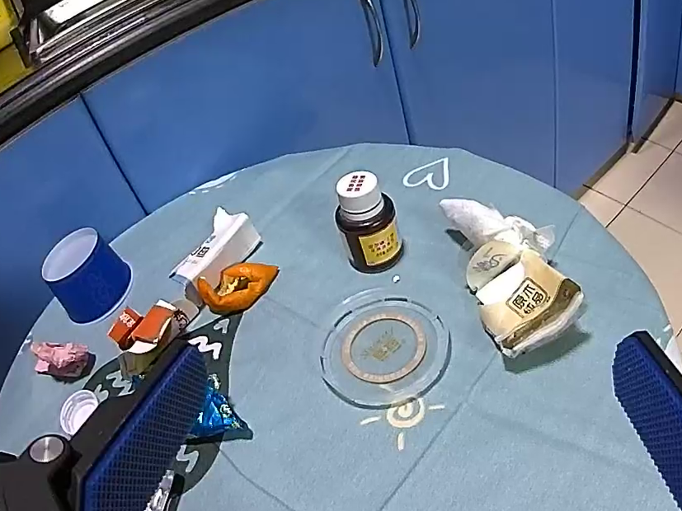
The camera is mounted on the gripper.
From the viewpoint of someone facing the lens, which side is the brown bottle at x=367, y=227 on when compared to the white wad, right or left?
Right.
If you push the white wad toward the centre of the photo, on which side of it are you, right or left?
Right.
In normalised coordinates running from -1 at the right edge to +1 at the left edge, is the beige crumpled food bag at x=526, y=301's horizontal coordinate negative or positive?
Negative.
